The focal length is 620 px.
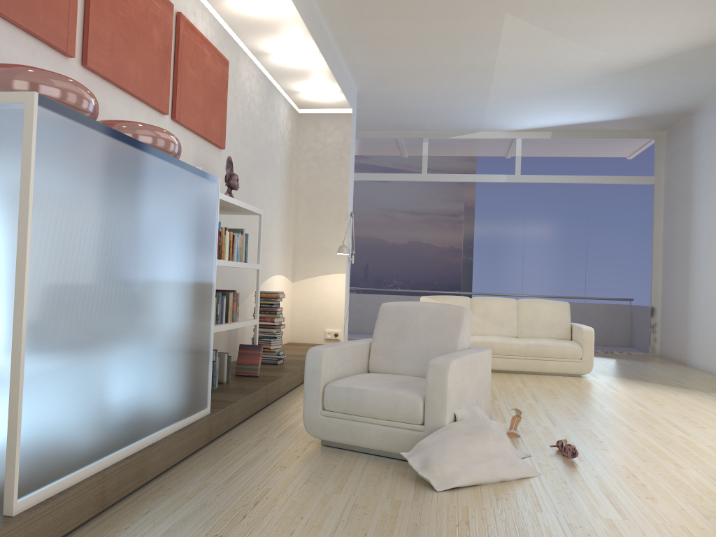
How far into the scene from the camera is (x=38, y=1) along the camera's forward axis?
3.01 m

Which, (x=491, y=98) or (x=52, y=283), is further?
(x=491, y=98)

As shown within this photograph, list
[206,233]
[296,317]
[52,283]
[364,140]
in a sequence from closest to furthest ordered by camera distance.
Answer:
[52,283] → [206,233] → [296,317] → [364,140]

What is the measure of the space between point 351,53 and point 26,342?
5781 millimetres

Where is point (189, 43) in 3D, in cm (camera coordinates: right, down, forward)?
(-128, -171, 469)

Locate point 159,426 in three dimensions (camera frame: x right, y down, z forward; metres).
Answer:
(-0.97, 0.77, 3.02)

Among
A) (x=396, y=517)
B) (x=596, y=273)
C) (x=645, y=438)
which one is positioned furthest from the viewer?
(x=596, y=273)

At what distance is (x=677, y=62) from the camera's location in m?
6.96

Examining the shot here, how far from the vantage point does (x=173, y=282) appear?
123 inches

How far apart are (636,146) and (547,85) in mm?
3603

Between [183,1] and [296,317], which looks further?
[296,317]

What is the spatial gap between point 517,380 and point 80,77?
5041mm

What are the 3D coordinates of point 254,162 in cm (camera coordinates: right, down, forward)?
(-108, -110, 642)

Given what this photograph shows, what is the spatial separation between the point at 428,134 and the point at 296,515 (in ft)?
28.6

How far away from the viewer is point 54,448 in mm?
2221

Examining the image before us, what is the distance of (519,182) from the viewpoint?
1027 centimetres

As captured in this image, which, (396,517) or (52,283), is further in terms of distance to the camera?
(396,517)

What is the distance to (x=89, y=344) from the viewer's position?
242 cm

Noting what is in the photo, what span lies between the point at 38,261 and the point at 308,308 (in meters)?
6.02

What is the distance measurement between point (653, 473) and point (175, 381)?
2.59 metres

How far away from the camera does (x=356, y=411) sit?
139 inches

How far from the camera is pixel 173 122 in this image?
4570mm

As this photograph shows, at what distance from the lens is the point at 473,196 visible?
10.4 metres
